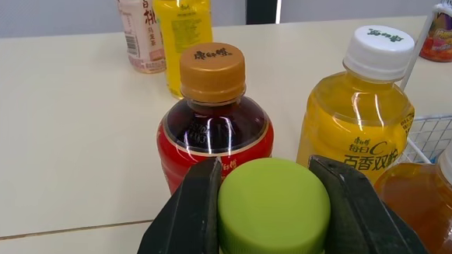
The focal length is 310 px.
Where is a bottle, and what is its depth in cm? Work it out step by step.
Location: (359, 116)
Opposite edges: (313, 89), (414, 112)
Size in the image = √((414 - 313)² + (112 - 89)²) = 104 px
Physical size ≈ 5.6 cm
Depth = focal length × physical size / size in the image = 310 × 5.6 / 104 = 16.7 cm
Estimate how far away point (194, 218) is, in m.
0.065
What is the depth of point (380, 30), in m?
0.152
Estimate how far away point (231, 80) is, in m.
0.132
